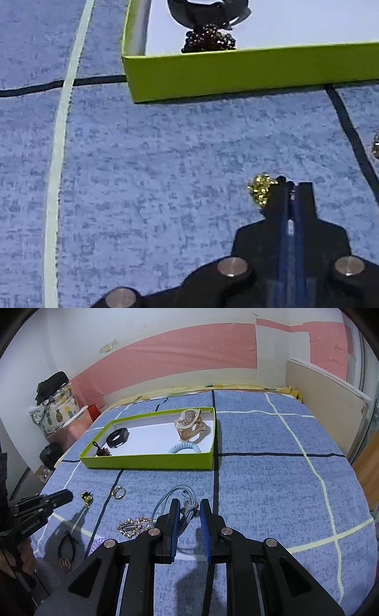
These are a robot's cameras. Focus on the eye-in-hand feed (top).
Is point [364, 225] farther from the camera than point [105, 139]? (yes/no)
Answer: No.
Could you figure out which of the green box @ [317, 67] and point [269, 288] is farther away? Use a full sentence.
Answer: Of the pair the green box @ [317, 67] and point [269, 288], the one farther out is the green box @ [317, 67].
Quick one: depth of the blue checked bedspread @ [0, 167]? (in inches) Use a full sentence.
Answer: The depth of the blue checked bedspread @ [0, 167] is 7.6 inches.
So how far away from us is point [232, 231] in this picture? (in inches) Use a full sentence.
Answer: The estimated depth of point [232, 231] from the camera is 6.3 inches.
